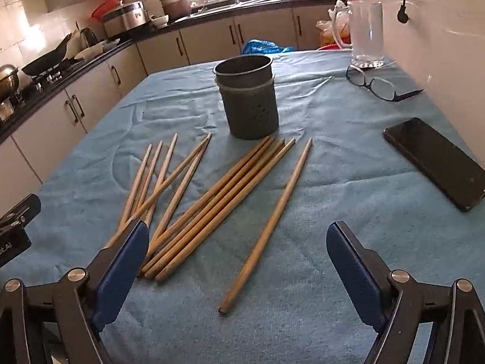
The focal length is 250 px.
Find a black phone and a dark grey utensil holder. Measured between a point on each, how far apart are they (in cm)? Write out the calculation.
Black phone: pixel (439, 164), depth ~ 22.7 cm
Dark grey utensil holder: pixel (248, 102), depth ~ 31.8 cm
Gap in the image plane ~ 23.7 cm
Depth gap = 31.8 - 22.7 = 9.1 cm
Total distance = sqrt(gap in the image plane**2 + depth gap**2) = sqrt(23.7**2 + 9.1**2) = 25.4 cm
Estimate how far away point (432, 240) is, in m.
0.17
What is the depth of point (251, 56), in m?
0.35
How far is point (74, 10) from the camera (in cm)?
149.9
